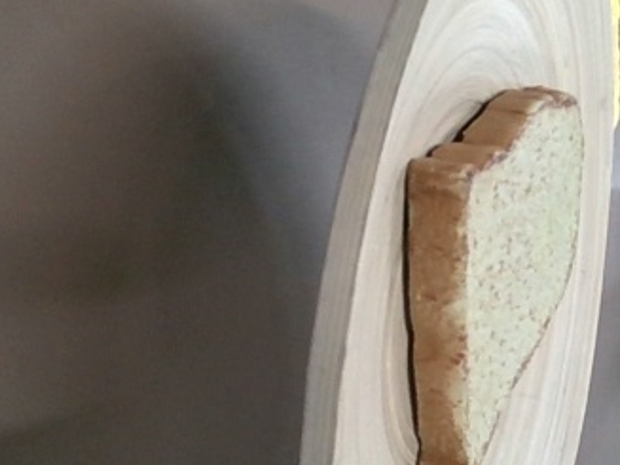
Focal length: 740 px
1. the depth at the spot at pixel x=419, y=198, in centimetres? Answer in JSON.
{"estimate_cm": 21.0}
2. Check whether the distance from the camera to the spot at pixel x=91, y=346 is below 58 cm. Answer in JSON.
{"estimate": true}
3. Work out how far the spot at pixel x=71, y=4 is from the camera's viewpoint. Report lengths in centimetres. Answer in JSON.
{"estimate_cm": 26.9}
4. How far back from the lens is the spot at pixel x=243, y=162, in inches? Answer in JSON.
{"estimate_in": 13.4}
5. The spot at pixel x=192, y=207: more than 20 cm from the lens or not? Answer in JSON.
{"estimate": true}
